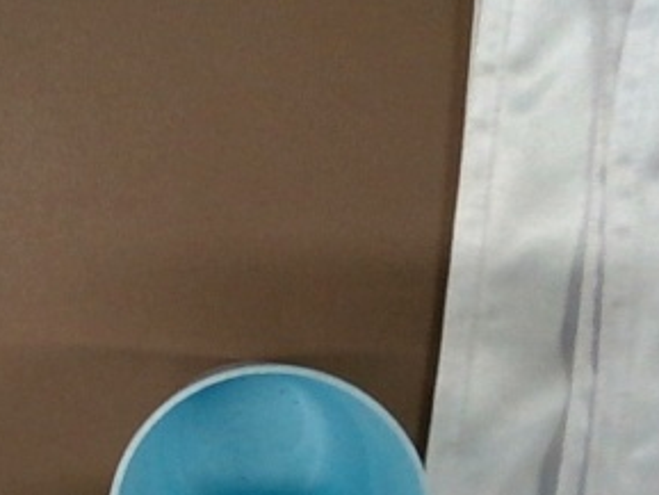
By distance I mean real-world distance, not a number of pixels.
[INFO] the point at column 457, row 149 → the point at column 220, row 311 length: 4 in
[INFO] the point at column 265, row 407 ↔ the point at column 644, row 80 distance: 6 in
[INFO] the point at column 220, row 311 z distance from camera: 11 in
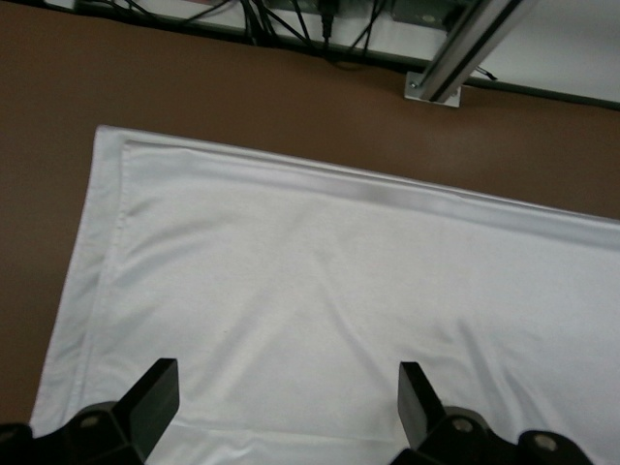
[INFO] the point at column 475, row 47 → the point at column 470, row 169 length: 7 in
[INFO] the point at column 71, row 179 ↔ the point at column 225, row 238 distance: 9 in
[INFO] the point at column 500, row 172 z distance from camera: 21 in
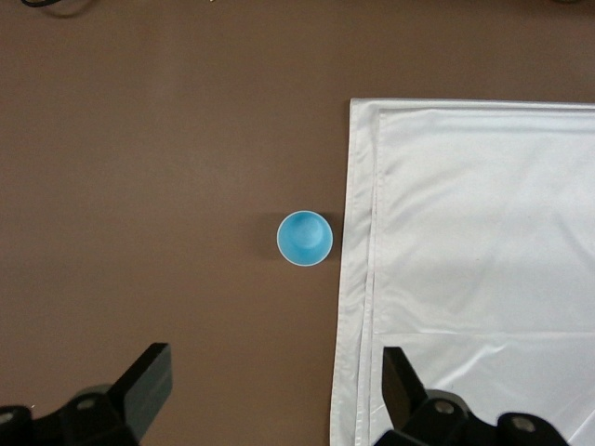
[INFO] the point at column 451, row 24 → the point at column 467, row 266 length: 15 in
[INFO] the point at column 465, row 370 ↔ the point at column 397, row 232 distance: 10 in
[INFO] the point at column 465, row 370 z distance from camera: 23 in
